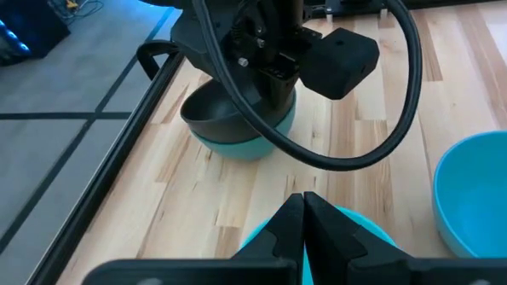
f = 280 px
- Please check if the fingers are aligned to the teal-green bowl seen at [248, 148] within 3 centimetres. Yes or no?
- No
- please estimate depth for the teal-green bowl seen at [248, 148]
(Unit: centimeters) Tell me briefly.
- 35.4 centimetres from the camera.
